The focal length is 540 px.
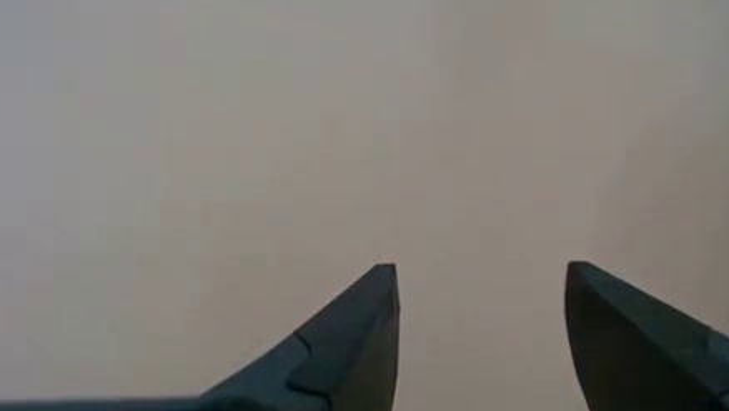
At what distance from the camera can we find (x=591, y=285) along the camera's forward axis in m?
0.088

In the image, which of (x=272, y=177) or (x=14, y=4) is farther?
(x=14, y=4)

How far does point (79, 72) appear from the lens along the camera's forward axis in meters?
0.219

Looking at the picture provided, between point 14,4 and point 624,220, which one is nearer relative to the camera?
point 624,220

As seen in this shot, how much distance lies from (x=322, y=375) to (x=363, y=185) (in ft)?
0.450

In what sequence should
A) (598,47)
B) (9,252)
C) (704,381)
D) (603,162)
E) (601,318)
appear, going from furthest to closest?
1. (598,47)
2. (603,162)
3. (9,252)
4. (601,318)
5. (704,381)

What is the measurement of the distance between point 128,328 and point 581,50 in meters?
0.217

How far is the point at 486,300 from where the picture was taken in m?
0.177

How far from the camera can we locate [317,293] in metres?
0.176

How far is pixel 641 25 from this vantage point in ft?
0.839

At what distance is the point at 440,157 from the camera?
0.677 feet

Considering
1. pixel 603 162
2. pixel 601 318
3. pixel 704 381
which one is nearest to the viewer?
pixel 704 381

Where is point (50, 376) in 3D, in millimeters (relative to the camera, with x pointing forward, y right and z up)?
(161, -87, -48)

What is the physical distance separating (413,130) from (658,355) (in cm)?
15.6

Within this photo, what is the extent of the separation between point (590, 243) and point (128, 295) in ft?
0.510

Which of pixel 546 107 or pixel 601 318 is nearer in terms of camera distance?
pixel 601 318

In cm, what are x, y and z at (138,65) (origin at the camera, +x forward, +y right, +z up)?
(22.3, -8.8, 5.5)

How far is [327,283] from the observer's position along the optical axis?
17.8cm

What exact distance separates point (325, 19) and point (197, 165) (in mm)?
92

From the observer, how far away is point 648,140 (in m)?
0.216

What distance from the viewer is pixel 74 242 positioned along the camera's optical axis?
7.18 inches

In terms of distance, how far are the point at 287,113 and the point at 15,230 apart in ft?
0.317

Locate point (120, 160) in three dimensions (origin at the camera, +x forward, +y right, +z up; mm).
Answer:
(199, -85, 16)
